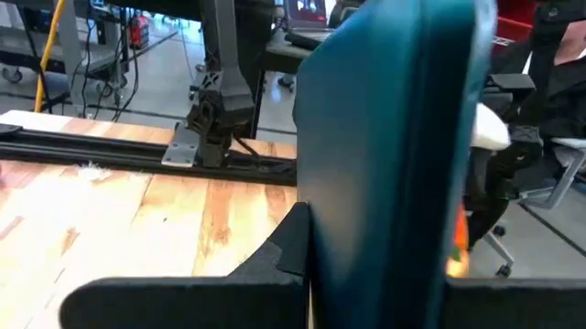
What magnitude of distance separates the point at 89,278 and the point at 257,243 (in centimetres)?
20.0

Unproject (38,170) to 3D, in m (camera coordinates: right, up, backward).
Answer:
(-0.403, -0.004, -0.460)

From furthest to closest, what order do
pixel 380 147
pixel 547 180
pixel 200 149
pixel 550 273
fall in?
1. pixel 550 273
2. pixel 547 180
3. pixel 200 149
4. pixel 380 147

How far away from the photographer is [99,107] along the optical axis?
239.3 centimetres

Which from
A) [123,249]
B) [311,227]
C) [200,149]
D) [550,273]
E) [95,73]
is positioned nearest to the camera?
[311,227]

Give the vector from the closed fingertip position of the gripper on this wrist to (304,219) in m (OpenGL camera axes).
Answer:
(-0.007, 0.003, 0.020)

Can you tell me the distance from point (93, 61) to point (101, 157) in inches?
99.93

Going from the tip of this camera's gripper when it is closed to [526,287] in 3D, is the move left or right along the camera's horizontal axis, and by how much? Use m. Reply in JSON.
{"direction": "right", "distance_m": 0.017}

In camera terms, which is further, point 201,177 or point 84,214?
point 201,177

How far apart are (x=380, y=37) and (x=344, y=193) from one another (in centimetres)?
3.2

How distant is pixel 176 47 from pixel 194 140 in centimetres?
441.2

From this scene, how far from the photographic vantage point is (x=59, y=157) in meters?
0.48

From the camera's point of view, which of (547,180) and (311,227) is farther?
(547,180)

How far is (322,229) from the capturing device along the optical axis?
3.21 inches

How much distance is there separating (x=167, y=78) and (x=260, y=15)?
3.04m

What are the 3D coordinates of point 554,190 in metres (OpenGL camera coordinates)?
(1.246, -0.110, -1.413)

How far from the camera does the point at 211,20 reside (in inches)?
17.48

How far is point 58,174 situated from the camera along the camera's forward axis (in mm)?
463

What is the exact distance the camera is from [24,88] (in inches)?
106.53

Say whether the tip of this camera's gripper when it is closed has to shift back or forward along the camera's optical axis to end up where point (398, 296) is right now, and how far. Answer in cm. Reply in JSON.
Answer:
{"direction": "back", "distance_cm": 6.2}

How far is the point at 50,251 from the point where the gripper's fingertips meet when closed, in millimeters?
383

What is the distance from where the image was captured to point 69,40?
212.9 cm

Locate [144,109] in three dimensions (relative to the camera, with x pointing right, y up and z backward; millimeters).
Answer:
(-1325, 514, -2580)

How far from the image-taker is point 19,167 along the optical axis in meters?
0.46

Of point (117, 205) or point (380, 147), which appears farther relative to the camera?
point (117, 205)

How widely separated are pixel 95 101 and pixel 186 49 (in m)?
2.04

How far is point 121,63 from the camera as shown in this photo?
2.85m
